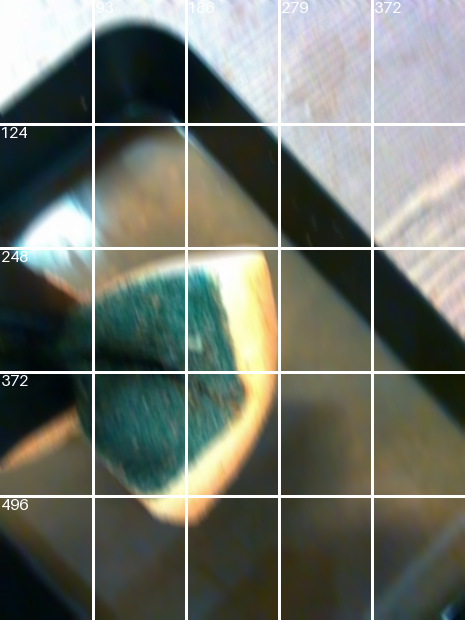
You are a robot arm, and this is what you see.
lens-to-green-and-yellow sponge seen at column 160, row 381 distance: 76 millimeters
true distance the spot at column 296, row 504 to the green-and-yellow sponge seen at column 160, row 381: 128 millimeters
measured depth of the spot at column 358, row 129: 208 millimeters
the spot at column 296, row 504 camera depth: 174 millimeters
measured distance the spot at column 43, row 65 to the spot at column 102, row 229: 80 millimeters
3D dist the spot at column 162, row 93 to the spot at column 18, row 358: 152 millimeters
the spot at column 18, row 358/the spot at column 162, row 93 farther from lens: the spot at column 162, row 93
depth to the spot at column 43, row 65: 198 millimeters
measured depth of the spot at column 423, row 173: 208 millimeters
